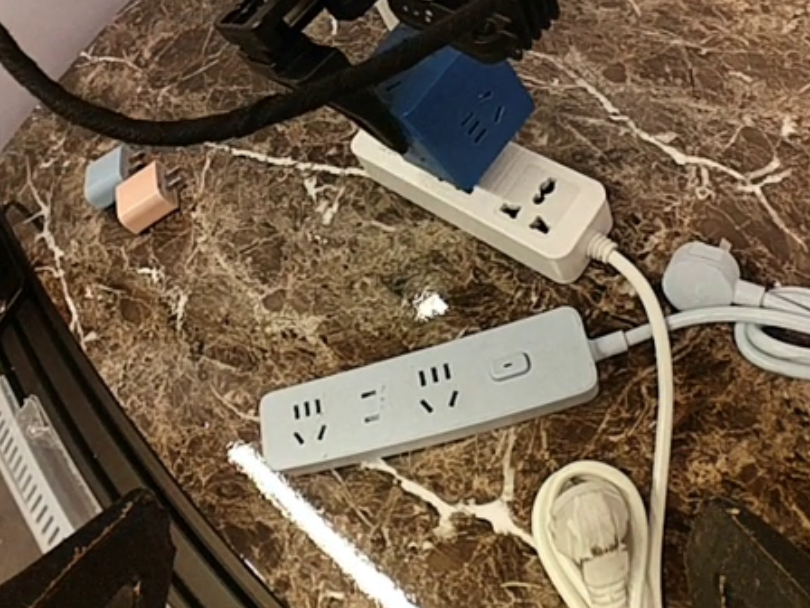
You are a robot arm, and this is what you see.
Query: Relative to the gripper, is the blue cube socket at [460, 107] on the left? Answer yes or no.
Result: no
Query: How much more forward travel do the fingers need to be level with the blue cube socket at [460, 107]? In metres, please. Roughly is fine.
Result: about 0.21 m
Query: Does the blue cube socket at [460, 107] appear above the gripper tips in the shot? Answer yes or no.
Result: yes
